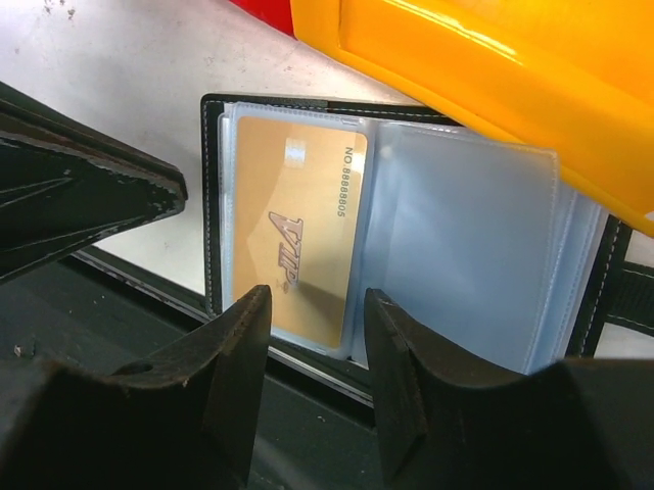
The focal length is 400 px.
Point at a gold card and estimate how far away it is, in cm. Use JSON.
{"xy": [298, 170], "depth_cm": 15.3}
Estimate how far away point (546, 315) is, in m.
0.136
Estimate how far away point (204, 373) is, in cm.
6.9
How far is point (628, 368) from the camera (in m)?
0.034
